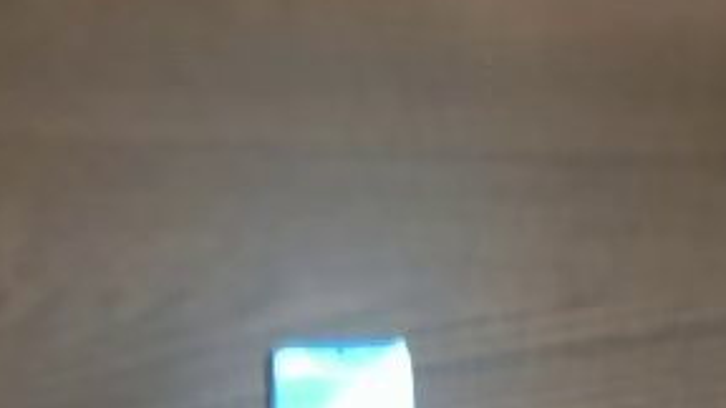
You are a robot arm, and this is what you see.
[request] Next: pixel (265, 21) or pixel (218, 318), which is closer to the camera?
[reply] pixel (218, 318)
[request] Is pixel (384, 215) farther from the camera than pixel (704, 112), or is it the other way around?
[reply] pixel (704, 112)
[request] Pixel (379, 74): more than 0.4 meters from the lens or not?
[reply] yes
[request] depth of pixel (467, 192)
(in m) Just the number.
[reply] 0.493
